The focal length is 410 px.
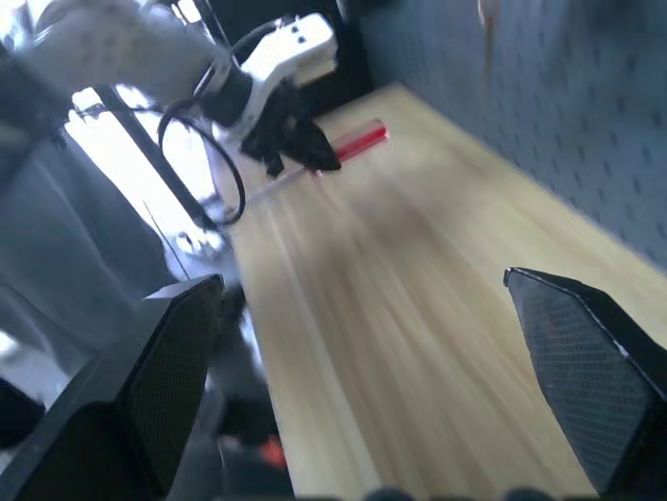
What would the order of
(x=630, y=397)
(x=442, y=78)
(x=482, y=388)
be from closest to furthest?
(x=630, y=397)
(x=482, y=388)
(x=442, y=78)

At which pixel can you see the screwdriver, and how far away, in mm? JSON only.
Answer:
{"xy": [359, 141], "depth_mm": 466}

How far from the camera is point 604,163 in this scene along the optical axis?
312mm

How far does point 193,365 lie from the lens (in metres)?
0.084

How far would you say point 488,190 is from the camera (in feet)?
1.355

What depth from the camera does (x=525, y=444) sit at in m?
0.255

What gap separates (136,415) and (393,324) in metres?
0.296

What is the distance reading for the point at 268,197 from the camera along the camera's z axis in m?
0.527

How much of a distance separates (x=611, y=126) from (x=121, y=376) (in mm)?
344

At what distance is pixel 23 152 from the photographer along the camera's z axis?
285mm

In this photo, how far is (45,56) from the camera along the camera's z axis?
0.257 m

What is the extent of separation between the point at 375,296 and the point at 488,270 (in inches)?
3.89

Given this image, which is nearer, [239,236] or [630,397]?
[630,397]

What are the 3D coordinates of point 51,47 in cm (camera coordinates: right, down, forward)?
(-17.4, -12.7, 25.5)

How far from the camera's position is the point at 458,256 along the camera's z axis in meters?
0.370

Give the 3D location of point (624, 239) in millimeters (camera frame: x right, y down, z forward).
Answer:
(238, -8, 325)

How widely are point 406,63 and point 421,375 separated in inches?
16.53

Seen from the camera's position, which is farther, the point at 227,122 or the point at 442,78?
the point at 442,78
